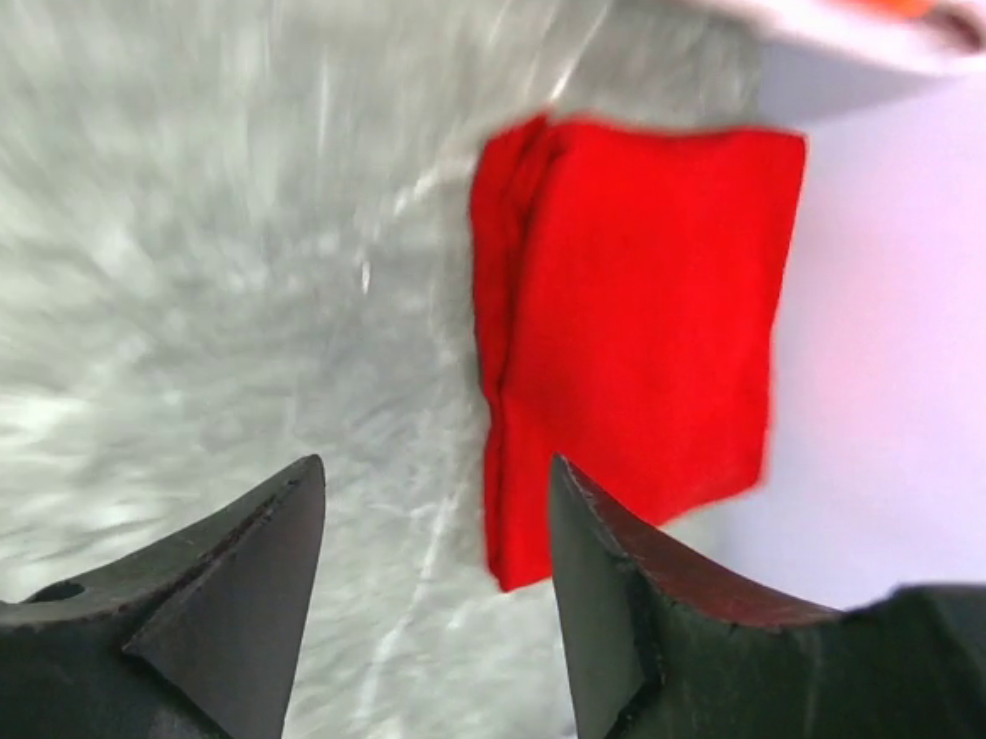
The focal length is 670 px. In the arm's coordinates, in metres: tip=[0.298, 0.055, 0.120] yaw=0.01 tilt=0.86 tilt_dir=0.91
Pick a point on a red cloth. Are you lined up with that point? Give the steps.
Red cloth: pixel (631, 248)
Going straight down, the gripper lands at: (262, 383)
Error right in the image ≈ 0.164 m
Error up in the image ≈ 0.045 m
Image right, in the arm's axes = (cos(yaw), sin(yaw)) = (cos(0.01), sin(0.01)) = (1.000, 0.010)
Image up, in the arm's axes = (-sin(yaw), cos(yaw)) = (-0.010, 1.000)
Move = error right × image right + error up × image up = 0.164 × (1.000, 0.010) + 0.045 × (-0.010, 1.000) = (0.164, 0.047) m
New position = tip + move = (0.298, 0.055) + (0.164, 0.047) = (0.462, 0.102) m
Length of the move = √(0.164² + 0.047²) = 0.171 m
Lined up (within 0.02 m)? 0.171 ≥ 0.02, so no
